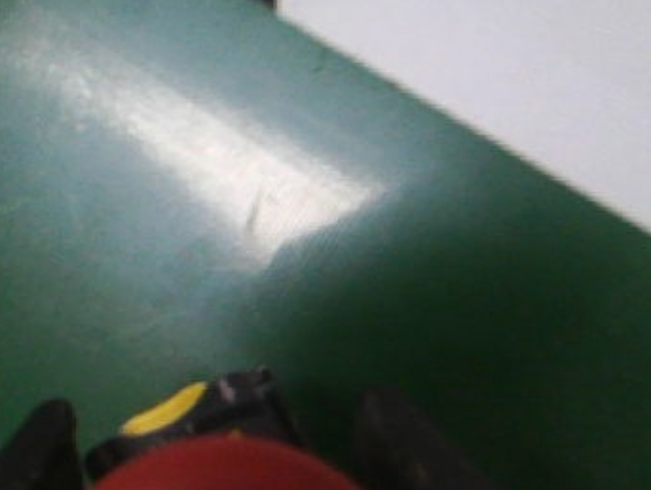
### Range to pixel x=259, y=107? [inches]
roughly 7.1 inches

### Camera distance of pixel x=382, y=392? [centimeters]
roughly 11.7 centimeters

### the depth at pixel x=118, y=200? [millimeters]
roughly 182 millimeters

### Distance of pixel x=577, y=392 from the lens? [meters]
roughly 0.178 meters

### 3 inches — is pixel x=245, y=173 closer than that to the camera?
no

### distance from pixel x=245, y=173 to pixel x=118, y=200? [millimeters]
roughly 26 millimeters

